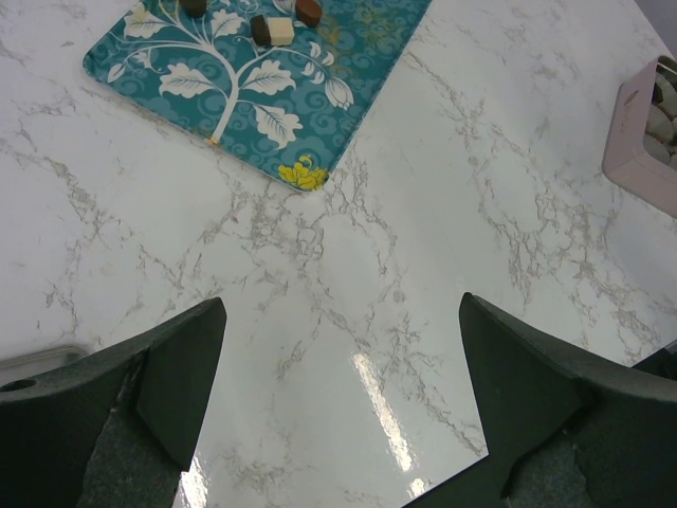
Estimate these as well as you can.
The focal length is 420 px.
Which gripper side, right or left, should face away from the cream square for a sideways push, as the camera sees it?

Right.

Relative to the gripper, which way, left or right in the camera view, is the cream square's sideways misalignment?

Left.

